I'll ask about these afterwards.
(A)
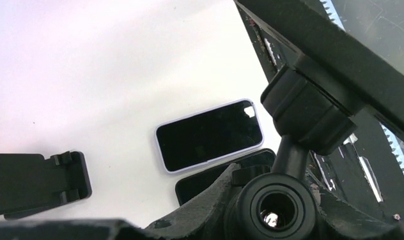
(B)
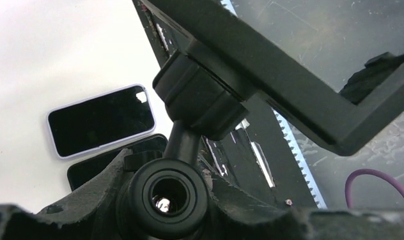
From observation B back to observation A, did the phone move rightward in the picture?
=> yes
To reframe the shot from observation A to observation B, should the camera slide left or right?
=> right
